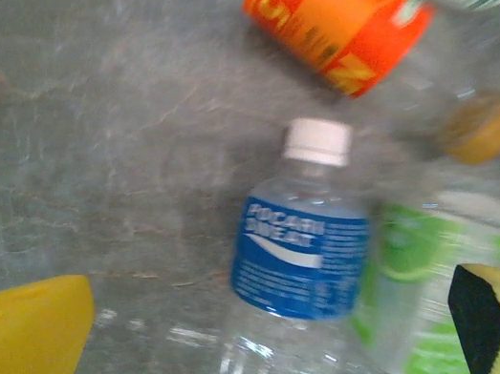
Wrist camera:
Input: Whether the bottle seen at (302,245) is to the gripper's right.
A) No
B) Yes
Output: B)
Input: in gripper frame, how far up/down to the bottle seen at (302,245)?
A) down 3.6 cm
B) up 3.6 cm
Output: A)
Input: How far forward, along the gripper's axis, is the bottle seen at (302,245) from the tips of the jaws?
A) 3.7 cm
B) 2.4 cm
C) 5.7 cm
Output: C)
